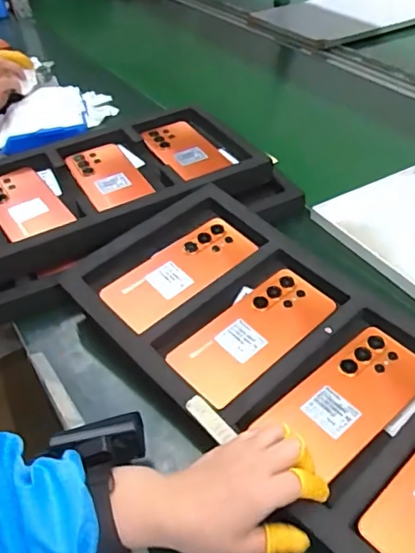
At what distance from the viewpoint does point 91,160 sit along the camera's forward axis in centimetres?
72.2

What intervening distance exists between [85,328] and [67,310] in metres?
0.049

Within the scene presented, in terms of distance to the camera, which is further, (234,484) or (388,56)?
(388,56)

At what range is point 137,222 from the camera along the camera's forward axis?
0.596m

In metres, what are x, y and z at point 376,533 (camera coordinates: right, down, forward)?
(0.122, 0.183, 0.358)

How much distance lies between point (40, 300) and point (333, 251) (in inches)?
13.46

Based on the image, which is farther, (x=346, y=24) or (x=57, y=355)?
(x=346, y=24)

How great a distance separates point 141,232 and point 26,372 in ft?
1.266

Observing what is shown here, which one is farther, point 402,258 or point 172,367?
point 402,258

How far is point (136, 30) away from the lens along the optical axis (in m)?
1.803

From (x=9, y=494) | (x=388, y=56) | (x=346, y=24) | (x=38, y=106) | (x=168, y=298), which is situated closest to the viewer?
(x=9, y=494)

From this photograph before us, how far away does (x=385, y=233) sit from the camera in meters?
0.585

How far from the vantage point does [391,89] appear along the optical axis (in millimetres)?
1027

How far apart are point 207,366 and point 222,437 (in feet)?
0.261

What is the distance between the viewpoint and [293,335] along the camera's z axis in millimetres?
491

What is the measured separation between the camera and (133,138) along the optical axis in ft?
2.467

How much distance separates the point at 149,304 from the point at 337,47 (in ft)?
3.080

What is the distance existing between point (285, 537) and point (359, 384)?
0.150 meters

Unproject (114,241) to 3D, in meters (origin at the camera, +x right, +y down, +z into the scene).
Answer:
(-0.102, -0.040, 0.577)

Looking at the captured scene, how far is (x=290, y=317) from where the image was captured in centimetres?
51.0

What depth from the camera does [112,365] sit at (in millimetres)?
520

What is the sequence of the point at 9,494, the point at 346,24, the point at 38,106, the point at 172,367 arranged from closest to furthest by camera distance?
the point at 9,494, the point at 172,367, the point at 38,106, the point at 346,24

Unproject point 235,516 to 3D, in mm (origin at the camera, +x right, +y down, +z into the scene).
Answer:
(20, 165, 352)
